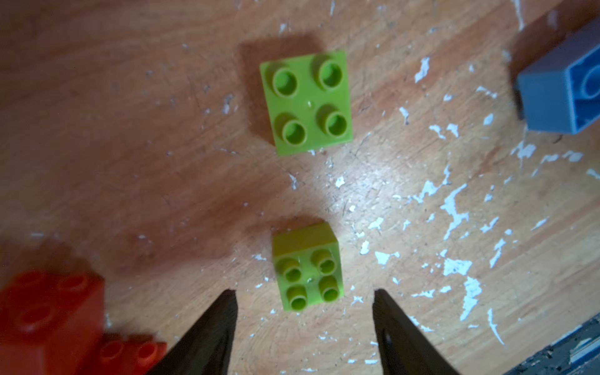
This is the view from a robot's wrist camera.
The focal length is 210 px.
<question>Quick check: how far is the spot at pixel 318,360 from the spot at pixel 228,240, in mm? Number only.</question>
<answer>108</answer>
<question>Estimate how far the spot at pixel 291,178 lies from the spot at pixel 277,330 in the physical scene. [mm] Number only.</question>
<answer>94</answer>
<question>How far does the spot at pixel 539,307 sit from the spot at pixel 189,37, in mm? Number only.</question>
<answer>296</answer>
